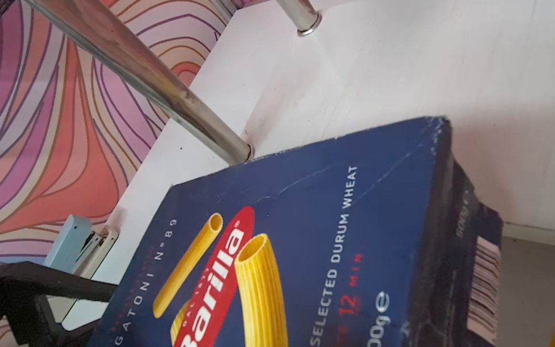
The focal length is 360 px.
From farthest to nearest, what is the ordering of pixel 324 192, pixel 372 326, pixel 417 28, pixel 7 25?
pixel 7 25, pixel 417 28, pixel 324 192, pixel 372 326

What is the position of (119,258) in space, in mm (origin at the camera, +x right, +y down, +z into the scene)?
(-224, 115, 520)

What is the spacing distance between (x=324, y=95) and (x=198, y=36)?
0.515m

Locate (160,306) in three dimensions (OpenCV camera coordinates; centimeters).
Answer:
(-6.0, 6.4, 18.4)

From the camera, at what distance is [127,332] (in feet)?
0.633

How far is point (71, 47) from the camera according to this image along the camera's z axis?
606mm

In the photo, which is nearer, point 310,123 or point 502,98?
point 502,98

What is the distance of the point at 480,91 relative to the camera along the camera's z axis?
0.706 ft

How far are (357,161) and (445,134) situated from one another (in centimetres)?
3.4

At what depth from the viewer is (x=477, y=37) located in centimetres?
23.7

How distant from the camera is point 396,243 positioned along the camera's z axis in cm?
10.4

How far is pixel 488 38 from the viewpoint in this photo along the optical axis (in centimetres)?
23.2

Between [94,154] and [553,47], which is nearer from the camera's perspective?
[553,47]

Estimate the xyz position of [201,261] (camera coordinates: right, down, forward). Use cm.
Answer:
(-3.8, 4.2, 18.0)

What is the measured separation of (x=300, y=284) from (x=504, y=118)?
0.514 ft

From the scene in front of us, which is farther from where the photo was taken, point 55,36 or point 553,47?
point 55,36

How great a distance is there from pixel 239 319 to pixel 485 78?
199 millimetres

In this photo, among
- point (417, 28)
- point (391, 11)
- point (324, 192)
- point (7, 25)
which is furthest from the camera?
point (7, 25)

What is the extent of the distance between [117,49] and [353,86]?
0.176 metres

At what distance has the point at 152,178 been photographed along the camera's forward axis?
1.915ft

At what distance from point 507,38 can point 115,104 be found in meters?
0.616

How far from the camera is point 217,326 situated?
0.144 m

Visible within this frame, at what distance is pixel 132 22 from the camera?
0.660m
